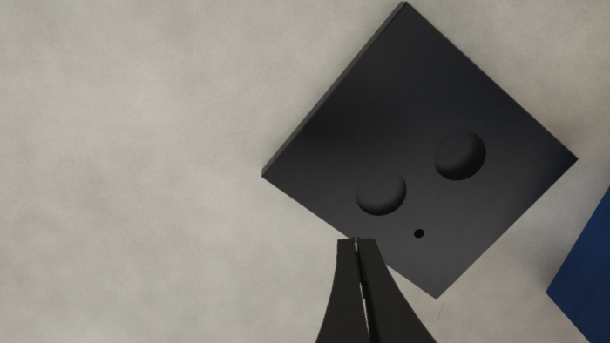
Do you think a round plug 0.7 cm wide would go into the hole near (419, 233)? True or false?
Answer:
false
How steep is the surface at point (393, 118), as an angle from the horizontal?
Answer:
0°
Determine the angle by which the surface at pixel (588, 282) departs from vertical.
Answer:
0°
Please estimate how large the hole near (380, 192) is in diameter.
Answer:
2.1 cm
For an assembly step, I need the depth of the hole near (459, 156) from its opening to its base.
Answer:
0.6 cm
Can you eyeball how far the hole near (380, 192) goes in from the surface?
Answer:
0.4 cm
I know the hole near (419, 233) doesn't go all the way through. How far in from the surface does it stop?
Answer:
0.4 cm
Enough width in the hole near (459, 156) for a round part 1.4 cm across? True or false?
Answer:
true
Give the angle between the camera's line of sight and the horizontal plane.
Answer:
67°
